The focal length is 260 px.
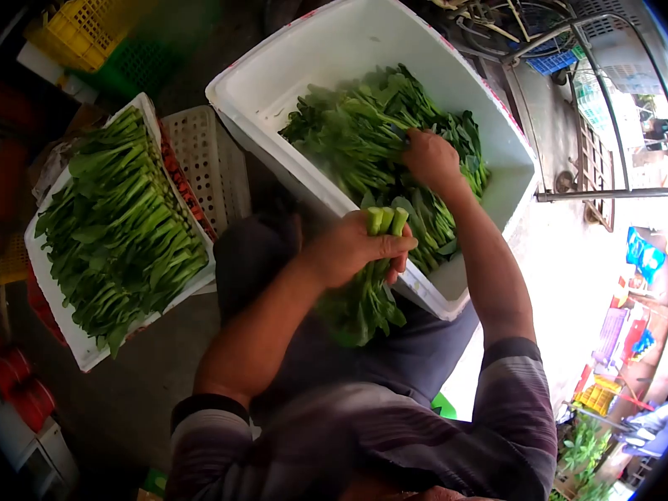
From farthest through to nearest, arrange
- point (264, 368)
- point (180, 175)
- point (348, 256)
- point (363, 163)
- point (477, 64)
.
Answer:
1. point (477, 64)
2. point (363, 163)
3. point (180, 175)
4. point (264, 368)
5. point (348, 256)

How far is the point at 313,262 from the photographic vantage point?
285 mm

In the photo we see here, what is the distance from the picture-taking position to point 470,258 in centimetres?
34.5

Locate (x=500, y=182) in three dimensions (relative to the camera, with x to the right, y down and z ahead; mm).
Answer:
(444, -176, 562)

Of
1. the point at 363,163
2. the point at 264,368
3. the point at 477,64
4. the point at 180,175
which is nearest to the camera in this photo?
the point at 264,368

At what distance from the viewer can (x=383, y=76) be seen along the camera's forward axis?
50.3 centimetres

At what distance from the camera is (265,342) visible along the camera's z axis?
31.4 cm

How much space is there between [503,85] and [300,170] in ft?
3.11

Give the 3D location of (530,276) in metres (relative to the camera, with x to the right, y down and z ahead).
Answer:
(1.168, 0.167, 1.193)

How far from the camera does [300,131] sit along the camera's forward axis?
0.50 meters

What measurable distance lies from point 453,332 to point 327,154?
437 mm

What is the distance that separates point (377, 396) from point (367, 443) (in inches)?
5.57

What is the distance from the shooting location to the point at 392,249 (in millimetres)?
273

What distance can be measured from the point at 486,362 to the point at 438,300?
14.4 centimetres

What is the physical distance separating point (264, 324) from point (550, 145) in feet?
5.66

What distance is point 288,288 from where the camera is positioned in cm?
29.8

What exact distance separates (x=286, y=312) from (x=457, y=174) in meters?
0.32

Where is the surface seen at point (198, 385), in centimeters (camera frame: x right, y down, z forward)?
(-19.2, 19.4, 29.2)

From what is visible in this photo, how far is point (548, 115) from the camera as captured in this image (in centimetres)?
98.6

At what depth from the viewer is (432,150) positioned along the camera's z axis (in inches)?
13.88

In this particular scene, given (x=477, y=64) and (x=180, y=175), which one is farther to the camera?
(x=477, y=64)

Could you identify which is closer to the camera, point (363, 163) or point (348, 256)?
point (348, 256)

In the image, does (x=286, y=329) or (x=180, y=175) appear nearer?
(x=286, y=329)
